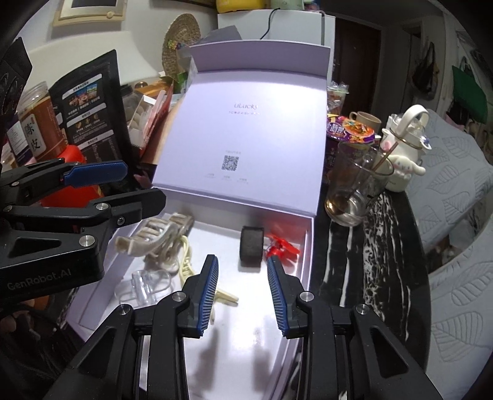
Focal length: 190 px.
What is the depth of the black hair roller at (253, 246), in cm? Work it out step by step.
Real size ≈ 2.5 cm
Edges: (239, 246), (262, 247)
Apparent size = √((262 − 239)² + (247 − 246)²) = 23 px
Depth = focal length × real size ÷ apparent size = 190 × 2.5 ÷ 23 = 20.7 cm
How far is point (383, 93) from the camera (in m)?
2.054
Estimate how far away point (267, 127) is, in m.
0.224
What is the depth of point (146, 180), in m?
0.302
